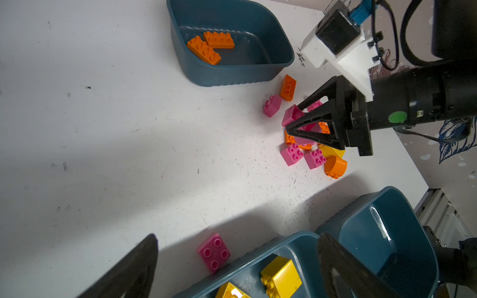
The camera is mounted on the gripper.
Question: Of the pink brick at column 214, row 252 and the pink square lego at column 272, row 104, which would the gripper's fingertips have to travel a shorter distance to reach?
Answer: the pink brick

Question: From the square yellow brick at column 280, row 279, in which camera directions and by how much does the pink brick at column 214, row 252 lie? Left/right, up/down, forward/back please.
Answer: left 0.087 metres, up 0.038 metres and back 0.007 metres

